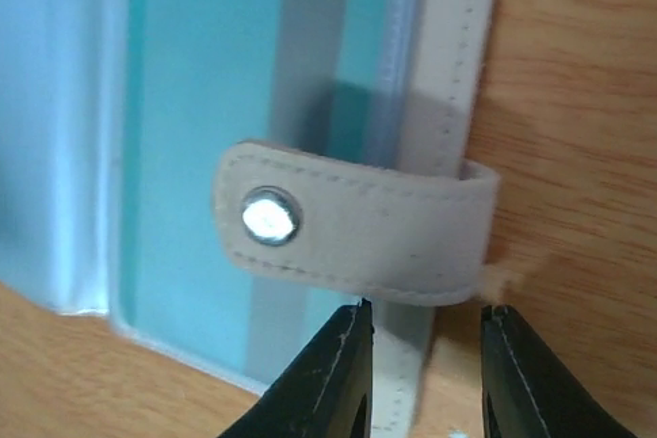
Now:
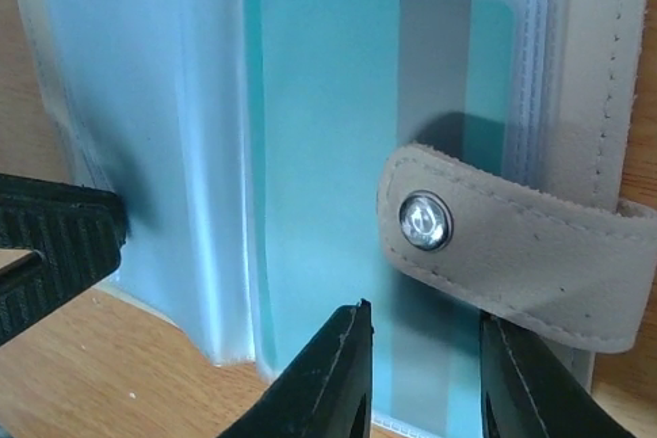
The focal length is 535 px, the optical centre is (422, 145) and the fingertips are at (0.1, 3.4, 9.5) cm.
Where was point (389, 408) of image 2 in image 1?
[244, 367]
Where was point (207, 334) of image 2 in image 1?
[54, 288]
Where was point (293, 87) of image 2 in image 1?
[170, 36]
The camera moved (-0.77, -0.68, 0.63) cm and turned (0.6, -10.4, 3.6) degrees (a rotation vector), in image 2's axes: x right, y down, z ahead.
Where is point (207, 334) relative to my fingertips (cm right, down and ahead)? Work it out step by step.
Match in image 1: (54, 288)
Lens distortion: small
Corrected for the turn = (54, 288) rotated by (-0.6, 10.4, -3.6) degrees = (190, 298)
Shift in y = 298 − 334 = -36 px
Pixels from centre = 298 − 145 = 153 px
Depth = (focal length × move down − pixels from centre × move ahead) / shift = (535 × (-0.68) − 153 × 0.63) / (-36) = (-363.8 − 96.39) / (-36) = -460.19 / (-36) = 12.8 cm
Right of the camera = (x − centre x) × depth / focal length = (207 − 422) × 12.8 / 535 = -5.1 cm
Down from the camera = (y − centre y) × depth / focal length = (334 − 145) × 12.8 / 535 = 4.5 cm
From the fingertips = (right, down, depth) − fingertips = (-5.1, 4.5, 12.8) − (0.1, 3.4, 9.5) = (-5.2, 1.1, 3.3) cm
Would closing now pinch that exact spot? no
